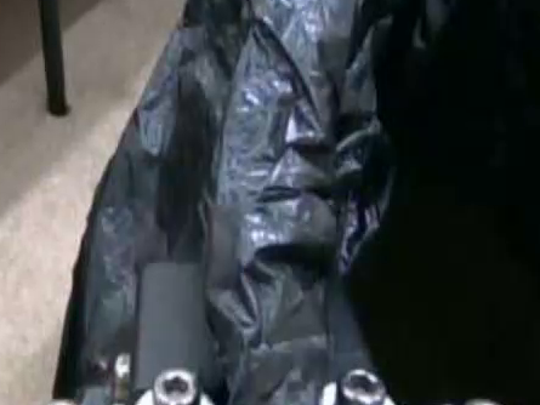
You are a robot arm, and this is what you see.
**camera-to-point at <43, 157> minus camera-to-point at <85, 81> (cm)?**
-11.2

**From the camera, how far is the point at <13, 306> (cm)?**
54.7

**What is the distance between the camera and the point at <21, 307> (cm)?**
54.7

